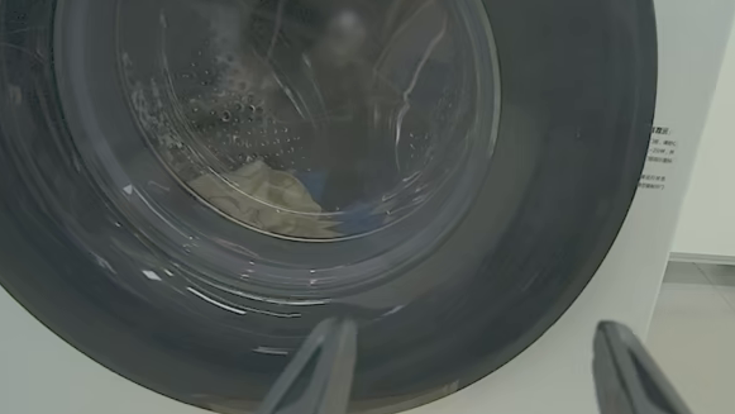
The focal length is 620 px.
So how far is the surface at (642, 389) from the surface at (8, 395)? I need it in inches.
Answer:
24.1 inches
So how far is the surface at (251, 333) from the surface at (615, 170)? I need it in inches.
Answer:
11.8 inches
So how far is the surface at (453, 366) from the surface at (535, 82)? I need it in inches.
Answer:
8.6 inches
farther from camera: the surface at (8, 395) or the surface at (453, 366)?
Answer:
the surface at (8, 395)
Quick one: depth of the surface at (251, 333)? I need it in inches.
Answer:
19.6 inches
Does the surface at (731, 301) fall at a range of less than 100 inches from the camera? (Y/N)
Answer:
Y
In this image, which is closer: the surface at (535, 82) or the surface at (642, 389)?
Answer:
the surface at (642, 389)
